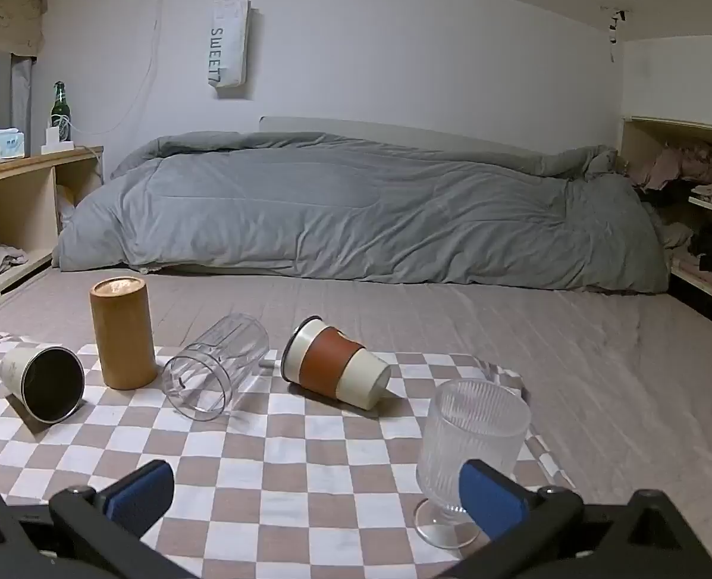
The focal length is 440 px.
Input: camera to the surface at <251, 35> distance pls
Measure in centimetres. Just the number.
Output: 128.6
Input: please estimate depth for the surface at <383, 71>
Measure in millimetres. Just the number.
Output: 1384
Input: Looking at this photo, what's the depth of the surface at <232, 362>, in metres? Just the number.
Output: 0.439
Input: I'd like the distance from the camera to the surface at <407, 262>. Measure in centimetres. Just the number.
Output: 116.6
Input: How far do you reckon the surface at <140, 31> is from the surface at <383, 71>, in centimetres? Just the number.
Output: 84.8
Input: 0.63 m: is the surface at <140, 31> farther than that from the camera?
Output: yes
